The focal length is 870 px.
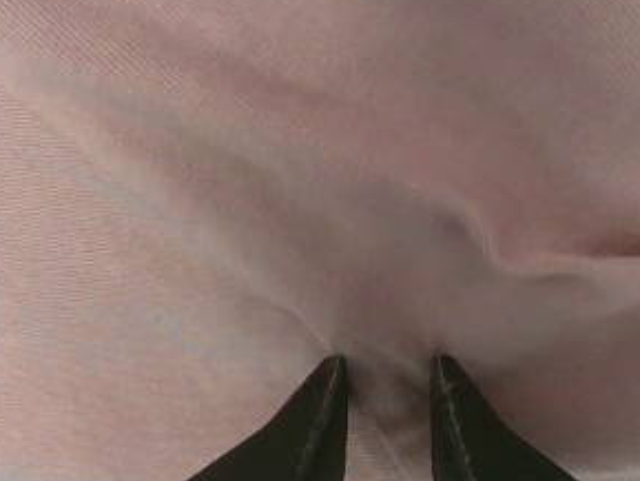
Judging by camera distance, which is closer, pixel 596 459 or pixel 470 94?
pixel 470 94

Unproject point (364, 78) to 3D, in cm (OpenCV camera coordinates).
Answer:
(0.7, -2.3, 12.6)

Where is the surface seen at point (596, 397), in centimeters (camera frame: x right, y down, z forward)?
(4.7, 2.6, 14.2)

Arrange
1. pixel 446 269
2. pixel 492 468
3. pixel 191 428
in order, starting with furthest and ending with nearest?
pixel 191 428, pixel 446 269, pixel 492 468

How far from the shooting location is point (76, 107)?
13.7 cm

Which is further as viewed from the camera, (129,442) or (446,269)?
(129,442)

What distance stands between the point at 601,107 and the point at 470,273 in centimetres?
3.4

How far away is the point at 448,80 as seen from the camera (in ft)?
0.406

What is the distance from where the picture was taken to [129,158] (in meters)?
0.141

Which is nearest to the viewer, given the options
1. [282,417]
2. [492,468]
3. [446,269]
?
[492,468]

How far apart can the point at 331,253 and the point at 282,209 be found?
0.43 inches

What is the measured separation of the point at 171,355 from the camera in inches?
6.40

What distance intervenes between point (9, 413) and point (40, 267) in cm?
4.0

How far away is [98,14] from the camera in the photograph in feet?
0.418

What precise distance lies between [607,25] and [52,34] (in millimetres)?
78

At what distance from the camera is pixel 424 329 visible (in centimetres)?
14.5

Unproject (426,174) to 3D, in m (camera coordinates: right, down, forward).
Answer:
(0.016, -0.010, 0.130)

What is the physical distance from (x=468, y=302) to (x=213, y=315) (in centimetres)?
4.6

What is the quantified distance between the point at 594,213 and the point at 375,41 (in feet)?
0.134

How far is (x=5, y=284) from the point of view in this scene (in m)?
0.163

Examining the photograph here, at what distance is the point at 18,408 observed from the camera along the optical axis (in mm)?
180

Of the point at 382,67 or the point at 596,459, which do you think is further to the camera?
the point at 596,459

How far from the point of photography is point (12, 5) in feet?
0.423
